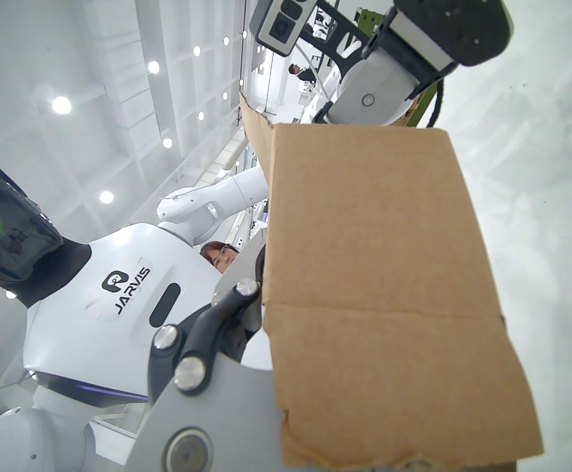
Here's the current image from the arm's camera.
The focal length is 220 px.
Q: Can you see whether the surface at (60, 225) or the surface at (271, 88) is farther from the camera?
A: surface at (271, 88)
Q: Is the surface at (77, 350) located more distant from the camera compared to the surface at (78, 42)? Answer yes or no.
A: No
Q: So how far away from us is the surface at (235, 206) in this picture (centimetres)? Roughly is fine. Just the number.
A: 52
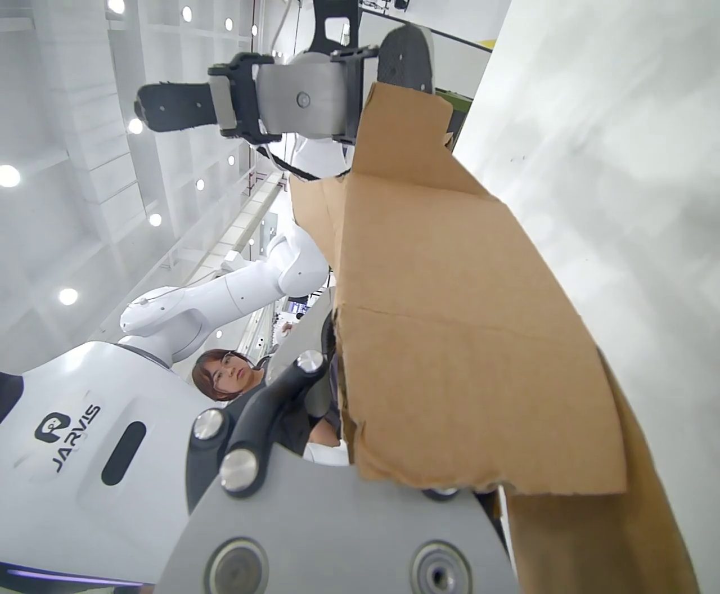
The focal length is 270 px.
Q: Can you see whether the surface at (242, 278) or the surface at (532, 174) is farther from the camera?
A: surface at (242, 278)
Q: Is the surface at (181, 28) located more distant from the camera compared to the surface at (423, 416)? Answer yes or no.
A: Yes
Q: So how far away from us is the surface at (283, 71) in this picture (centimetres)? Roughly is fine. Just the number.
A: 15
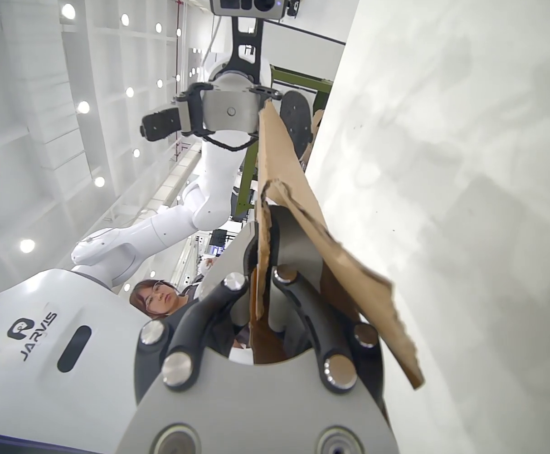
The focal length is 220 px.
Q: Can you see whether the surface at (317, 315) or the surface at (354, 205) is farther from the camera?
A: surface at (354, 205)
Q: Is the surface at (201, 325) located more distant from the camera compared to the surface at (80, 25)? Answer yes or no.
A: No
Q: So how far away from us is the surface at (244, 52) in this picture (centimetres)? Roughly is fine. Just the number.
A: 24
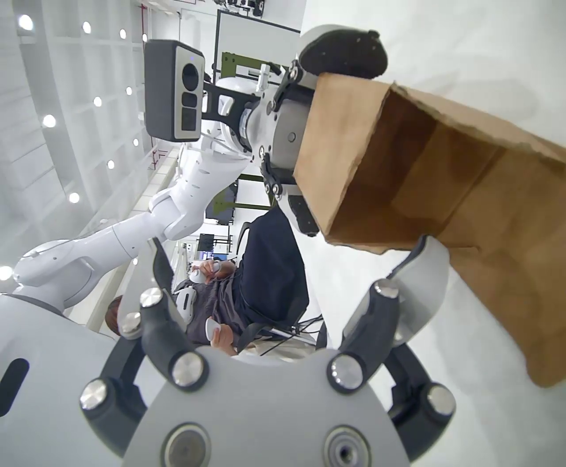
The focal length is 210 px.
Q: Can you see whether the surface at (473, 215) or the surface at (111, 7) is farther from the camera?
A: surface at (111, 7)
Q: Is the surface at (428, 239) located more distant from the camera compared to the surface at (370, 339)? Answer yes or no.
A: Yes
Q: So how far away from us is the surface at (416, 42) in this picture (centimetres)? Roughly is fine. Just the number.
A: 15
